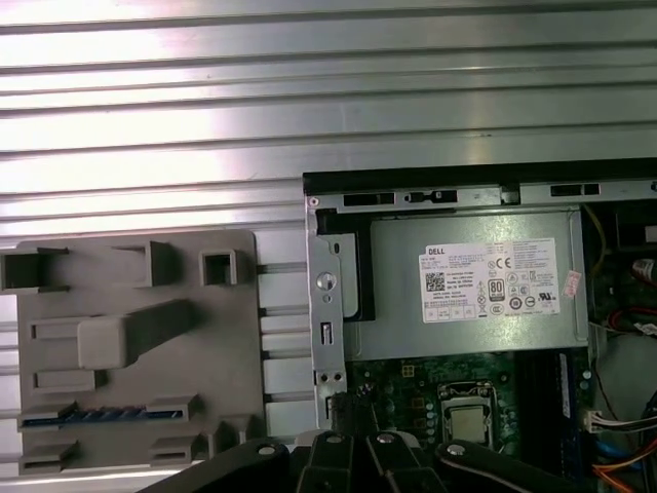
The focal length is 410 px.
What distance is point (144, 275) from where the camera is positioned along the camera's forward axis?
368 mm

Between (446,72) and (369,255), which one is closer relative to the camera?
(369,255)

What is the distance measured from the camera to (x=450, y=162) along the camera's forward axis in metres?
0.39

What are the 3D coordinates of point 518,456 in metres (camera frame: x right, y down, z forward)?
(0.170, 0.184, 0.360)

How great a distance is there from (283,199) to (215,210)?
0.213ft

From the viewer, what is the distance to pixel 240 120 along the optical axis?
1.251 ft

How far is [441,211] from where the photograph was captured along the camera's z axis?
218 mm

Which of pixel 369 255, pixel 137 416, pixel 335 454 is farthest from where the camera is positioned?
pixel 137 416

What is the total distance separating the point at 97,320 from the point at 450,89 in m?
0.35

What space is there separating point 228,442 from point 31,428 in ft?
0.54

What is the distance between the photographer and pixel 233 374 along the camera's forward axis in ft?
1.21

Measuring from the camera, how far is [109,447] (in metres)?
0.36

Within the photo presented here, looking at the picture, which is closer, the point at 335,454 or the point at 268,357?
the point at 335,454

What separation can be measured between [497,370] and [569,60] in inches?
12.03

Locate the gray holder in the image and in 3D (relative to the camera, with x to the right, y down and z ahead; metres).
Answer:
[221,344], at (-0.098, 0.085, 0.369)

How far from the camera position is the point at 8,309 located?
372 mm

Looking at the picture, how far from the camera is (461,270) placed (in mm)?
223

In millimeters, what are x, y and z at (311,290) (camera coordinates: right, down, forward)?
(-9, 20, 208)
